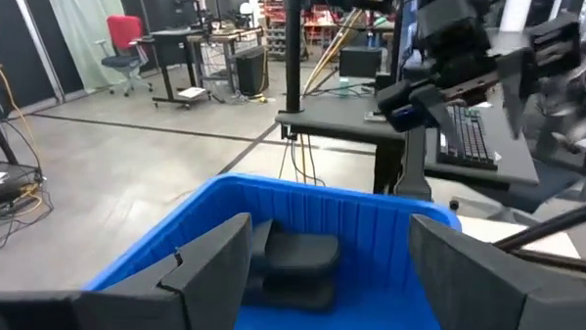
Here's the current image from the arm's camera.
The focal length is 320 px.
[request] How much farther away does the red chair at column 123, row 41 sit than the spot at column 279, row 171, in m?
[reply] It's 1.82 m deeper.
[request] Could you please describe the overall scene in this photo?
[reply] The photo shows an indoor workspace with a grey floor, several desks and assorted equipment. In the foreground, dark gripper fingers reach over an open plastic bin with dark objects inside. Part of another dark robotic arm appears blurred at the upper right.
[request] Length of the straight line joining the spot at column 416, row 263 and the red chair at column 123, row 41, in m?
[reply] Around 5.27 m, point to point.
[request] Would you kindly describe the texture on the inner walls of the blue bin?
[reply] The inner walls have vertical ridges.
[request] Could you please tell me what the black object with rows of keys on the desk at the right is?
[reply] It is a computer keyboard.
